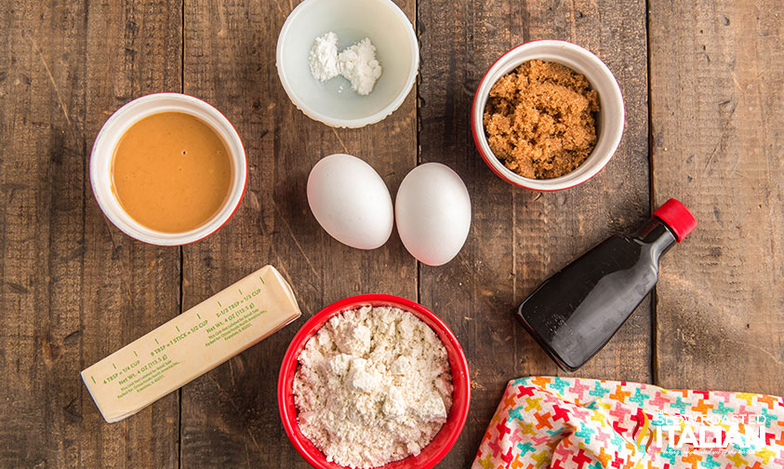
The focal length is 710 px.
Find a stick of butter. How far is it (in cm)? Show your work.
Pixel: (192, 343)
Edge pixels: (93, 399), (290, 288)
Size in the image = √((290 − 93)² + (399 − 288)²) = 226 px
Physical size ≈ 12.3 cm
Distance from the camera = focal length × physical size ÷ size in the image = 710 × 12.3 ÷ 226 = 38.6 cm
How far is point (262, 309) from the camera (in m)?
0.387
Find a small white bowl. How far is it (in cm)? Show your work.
Pixel: (124, 125)
Edge pixels: (90, 171), (245, 158)
Size in the image = √((245 − 90)² + (171 − 158)²) = 156 px
Physical size ≈ 8.2 cm
Distance from the camera = focal length × physical size ÷ size in the image = 710 × 8.2 ÷ 156 = 37.3 cm
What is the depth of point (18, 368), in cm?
41.2
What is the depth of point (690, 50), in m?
0.427
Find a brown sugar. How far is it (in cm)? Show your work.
Pixel: (541, 119)
Edge pixels: (534, 178), (549, 62)
Size in the image = √((549 − 534)² + (178 − 62)²) = 117 px
Physical size ≈ 6.3 cm
Distance from the camera = focal length × physical size ÷ size in the image = 710 × 6.3 ÷ 117 = 38.2 cm
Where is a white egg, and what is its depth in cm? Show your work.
Pixel: (432, 213)
Edge pixels: (431, 163), (435, 264)
Size in the image = √((435 − 431)² + (264 − 163)²) = 101 px
Physical size ≈ 5.4 cm
Distance from the camera = focal length × physical size ÷ size in the image = 710 × 5.4 ÷ 101 = 38.0 cm
